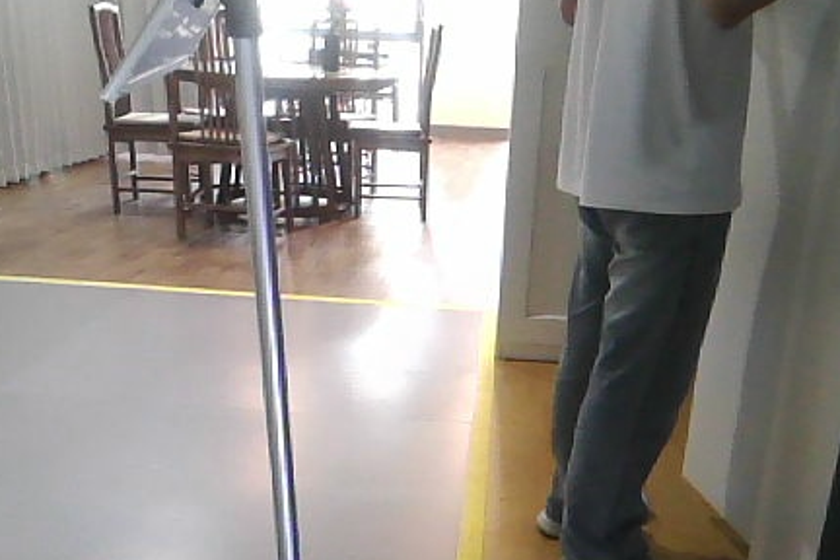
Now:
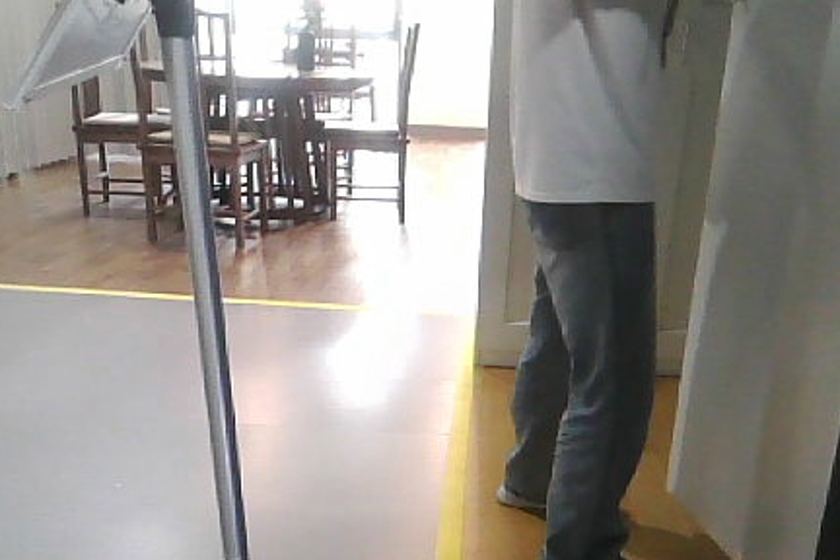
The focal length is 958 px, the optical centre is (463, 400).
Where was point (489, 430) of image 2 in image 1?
[509, 419]
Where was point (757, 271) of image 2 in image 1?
[771, 264]
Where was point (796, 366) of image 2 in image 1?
[807, 354]
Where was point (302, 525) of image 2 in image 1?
[331, 507]
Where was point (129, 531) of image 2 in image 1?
[166, 510]
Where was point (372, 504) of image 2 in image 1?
[397, 488]
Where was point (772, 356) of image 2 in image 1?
[785, 345]
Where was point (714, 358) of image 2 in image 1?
[729, 349]
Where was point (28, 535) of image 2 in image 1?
[71, 513]
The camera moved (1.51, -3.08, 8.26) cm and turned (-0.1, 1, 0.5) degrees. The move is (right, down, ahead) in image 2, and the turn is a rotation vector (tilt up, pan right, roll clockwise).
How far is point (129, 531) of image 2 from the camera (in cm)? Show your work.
Same point in image 1: (166, 510)
Lens distortion: small
Without the rotation = (166, 510) rotated by (0.1, -1, -0.5) degrees = (149, 512)
Shift in x = 149 - 129 = 20 px
Pixels from centre = 149 - 463 = -314 px
Depth = (focal length · move right - pixels from centre · move ahead) / shift = (958 · 1.51 - (-314) · 8.26) / 20 = (1446.58 - (-2593.64)) / 20 = 4040.22 / 20 = 202.0 cm
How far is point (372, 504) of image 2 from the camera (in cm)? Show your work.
Same point in image 1: (397, 488)
Lens distortion: small
Without the rotation = (397, 488) rotated by (0.1, -1, -0.5) degrees = (381, 487)
Shift in y = 487 - 504 = -17 px
Pixels from centre = 487 - 400 = 87 px
Depth = (focal length · move down - pixels from centre · move ahead) / shift = (958 · (-3.08) - 87 · 8.26) / (-17) = (-2950.64 - 718.62) / (-17) = -3669.26 / (-17) = 215.8 cm
